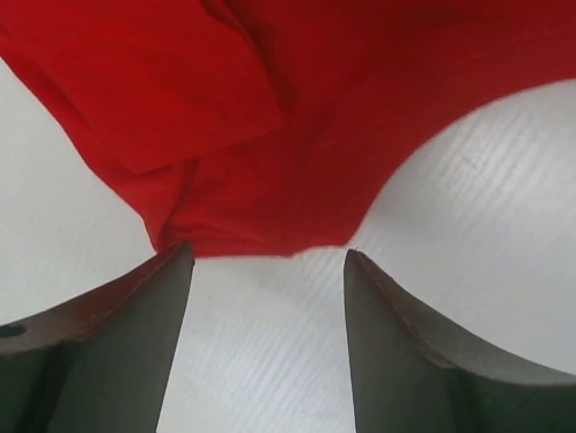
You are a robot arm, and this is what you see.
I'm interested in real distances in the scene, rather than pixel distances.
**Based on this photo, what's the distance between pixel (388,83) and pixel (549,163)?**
Roughly 7.3 centimeters.

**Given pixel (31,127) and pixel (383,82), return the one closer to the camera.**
I'd say pixel (383,82).

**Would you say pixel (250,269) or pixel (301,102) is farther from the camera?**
Pixel (250,269).

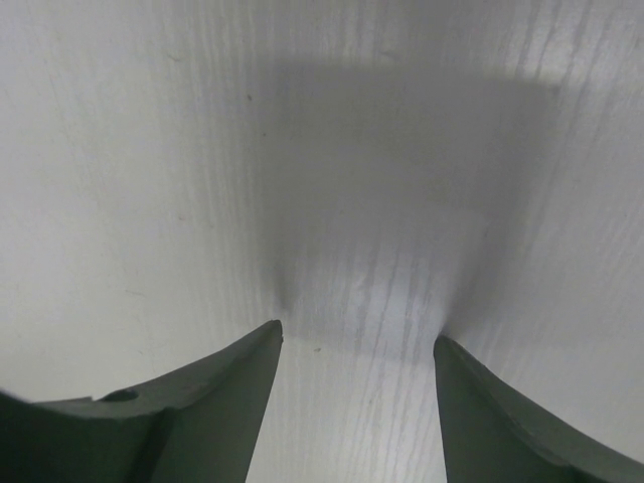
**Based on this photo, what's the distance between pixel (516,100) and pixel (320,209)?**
Roughly 6.2 centimeters.

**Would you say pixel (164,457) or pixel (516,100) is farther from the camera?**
Pixel (516,100).

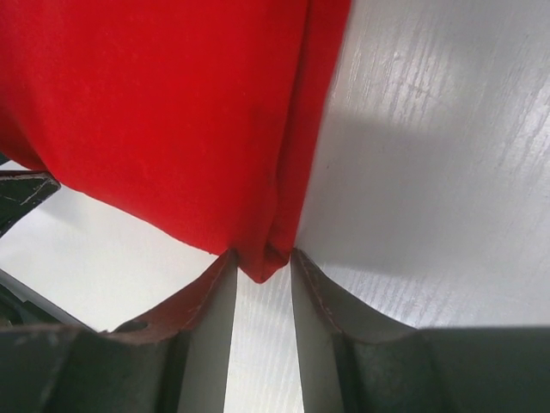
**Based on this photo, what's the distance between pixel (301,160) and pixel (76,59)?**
Roughly 11.3 centimeters.

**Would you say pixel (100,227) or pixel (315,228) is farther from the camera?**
Pixel (100,227).

